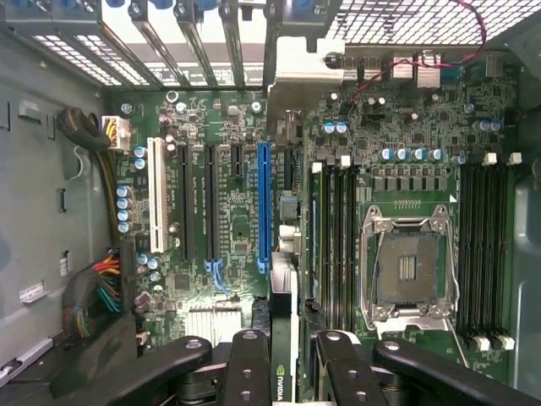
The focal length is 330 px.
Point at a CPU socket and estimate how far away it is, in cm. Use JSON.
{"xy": [408, 277], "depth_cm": 27.1}
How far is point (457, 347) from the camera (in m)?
0.274
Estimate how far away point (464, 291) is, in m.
0.272
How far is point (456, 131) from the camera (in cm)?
26.6
